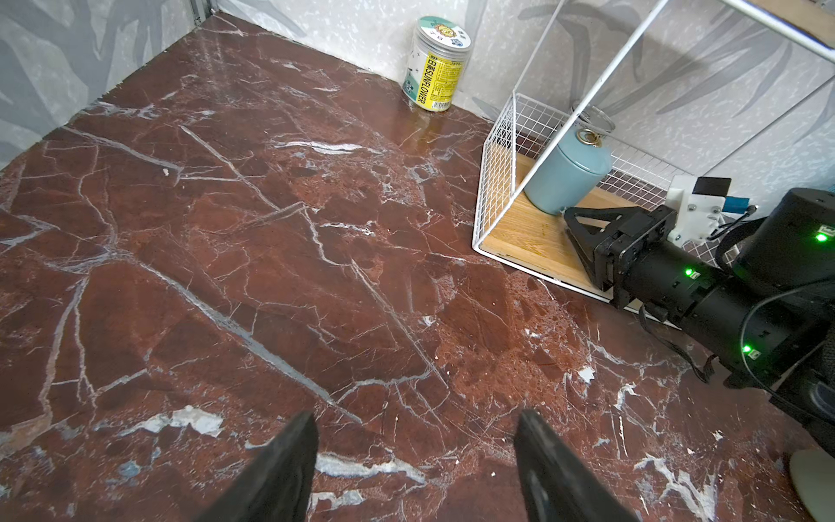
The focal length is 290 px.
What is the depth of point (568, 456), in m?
0.07
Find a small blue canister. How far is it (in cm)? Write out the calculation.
Pixel: (575, 165)
Endpoints: (550, 153), (589, 191)
Size in pixels = √((589 - 550)² + (191 - 153)²) = 54 px
True size ≈ 6.3 cm
Depth = focal length × true size / size in pixels = 290 × 6.3 / 54 = 33.8 cm
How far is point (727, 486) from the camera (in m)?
0.28
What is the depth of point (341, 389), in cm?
22.9
